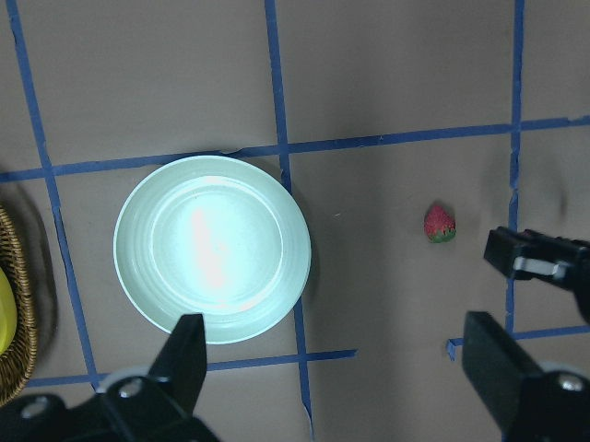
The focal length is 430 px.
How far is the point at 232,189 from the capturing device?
0.439 metres

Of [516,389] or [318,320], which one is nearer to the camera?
[516,389]

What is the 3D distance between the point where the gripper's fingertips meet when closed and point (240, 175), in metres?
0.294

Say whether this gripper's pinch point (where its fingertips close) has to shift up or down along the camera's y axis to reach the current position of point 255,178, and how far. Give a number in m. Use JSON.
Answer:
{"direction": "up", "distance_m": 0.080}

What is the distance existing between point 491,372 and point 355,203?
33.8cm

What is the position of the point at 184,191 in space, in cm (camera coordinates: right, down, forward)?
(-12.0, -2.8, 43.8)

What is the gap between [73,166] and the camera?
436 mm

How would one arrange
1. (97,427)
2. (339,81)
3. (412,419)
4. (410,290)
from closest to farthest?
(97,427), (339,81), (410,290), (412,419)

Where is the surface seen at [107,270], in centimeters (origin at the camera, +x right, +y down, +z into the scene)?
(-21.0, 5.5, 46.3)

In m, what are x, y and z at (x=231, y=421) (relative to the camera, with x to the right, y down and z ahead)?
(-0.084, 0.240, 0.512)

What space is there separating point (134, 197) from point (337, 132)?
0.213 meters

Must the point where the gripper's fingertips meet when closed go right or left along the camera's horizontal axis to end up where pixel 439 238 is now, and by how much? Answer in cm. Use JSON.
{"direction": "right", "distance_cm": 12.8}

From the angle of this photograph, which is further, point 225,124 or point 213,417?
point 213,417

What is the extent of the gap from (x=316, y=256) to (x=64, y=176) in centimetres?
27.3

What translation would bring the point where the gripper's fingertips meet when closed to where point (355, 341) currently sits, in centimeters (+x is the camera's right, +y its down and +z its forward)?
(4.9, 10.0, 33.3)

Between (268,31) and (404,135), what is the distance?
0.552ft

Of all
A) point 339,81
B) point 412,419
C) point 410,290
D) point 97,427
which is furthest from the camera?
point 412,419

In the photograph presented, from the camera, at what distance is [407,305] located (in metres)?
0.484

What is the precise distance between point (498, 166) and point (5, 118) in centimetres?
50.1

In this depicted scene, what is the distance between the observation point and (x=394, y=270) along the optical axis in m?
0.474

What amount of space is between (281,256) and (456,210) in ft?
0.634

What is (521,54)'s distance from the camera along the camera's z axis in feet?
1.398

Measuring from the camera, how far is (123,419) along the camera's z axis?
0.290ft

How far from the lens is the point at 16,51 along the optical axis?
0.409 metres

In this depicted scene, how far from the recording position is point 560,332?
49.8cm

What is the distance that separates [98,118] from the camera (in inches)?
16.76

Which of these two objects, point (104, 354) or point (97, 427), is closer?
point (97, 427)
